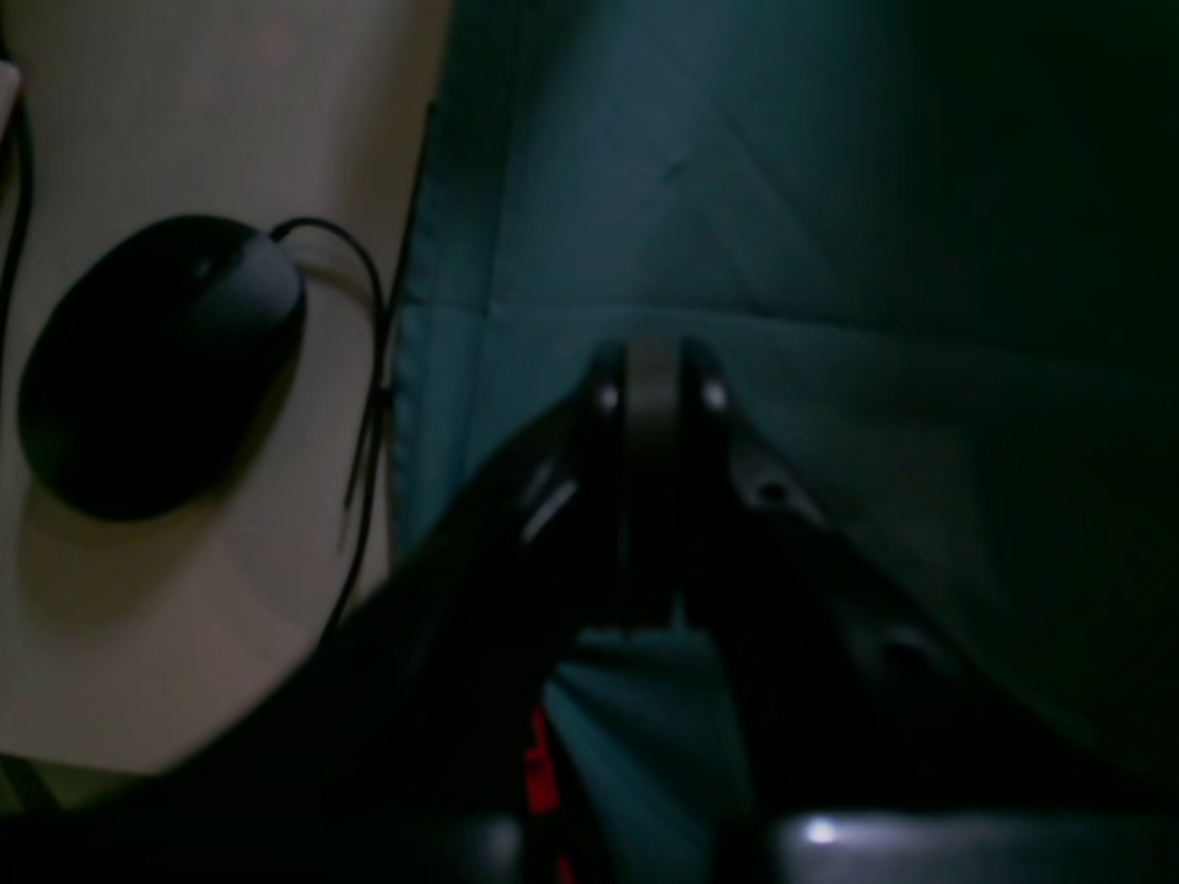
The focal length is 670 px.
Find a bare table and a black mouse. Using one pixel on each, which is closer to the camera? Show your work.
Bare table: pixel (344, 147), depth ≈ 24.1 cm
Black mouse: pixel (160, 364), depth ≈ 20.5 cm
Depths: 20.5 < 24.1
Closer: black mouse
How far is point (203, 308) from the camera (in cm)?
21.0
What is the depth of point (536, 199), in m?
0.237
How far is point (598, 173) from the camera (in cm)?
23.9
